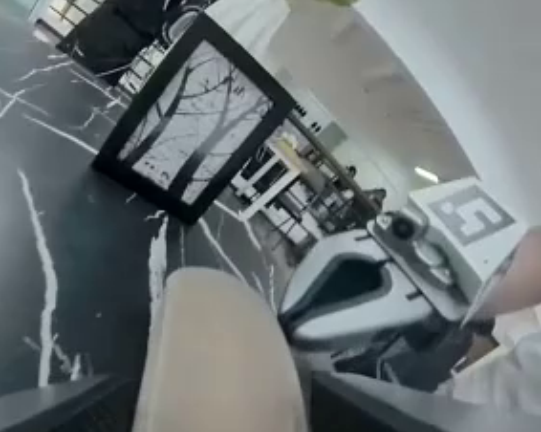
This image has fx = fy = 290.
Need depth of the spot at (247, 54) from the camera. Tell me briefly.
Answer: The spot at (247, 54) sits 8.7 in from the camera.
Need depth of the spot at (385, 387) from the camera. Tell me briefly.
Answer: The spot at (385, 387) sits 2.8 in from the camera.
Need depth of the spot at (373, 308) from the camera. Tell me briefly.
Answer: The spot at (373, 308) sits 7.3 in from the camera.
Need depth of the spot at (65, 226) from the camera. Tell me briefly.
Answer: The spot at (65, 226) sits 5.9 in from the camera.
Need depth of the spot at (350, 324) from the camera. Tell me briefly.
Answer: The spot at (350, 324) sits 7.0 in from the camera.
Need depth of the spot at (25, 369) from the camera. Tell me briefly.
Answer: The spot at (25, 369) sits 3.2 in from the camera.
